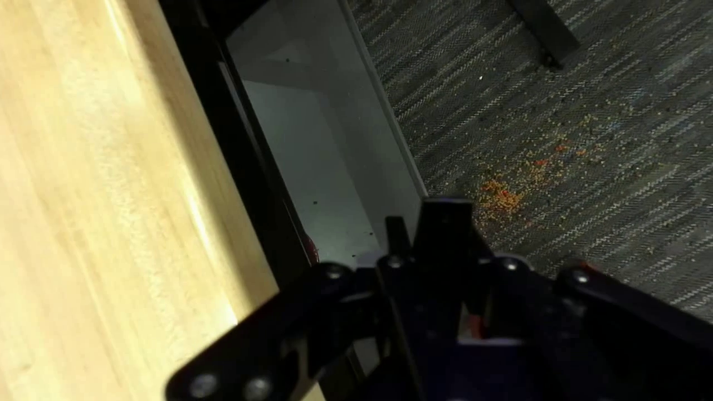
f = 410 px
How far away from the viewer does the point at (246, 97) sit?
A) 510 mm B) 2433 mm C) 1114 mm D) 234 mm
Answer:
C
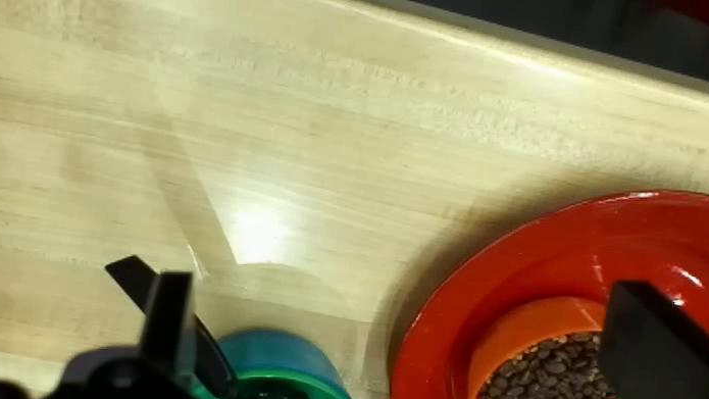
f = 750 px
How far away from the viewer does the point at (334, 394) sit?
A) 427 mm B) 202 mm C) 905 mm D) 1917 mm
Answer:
A
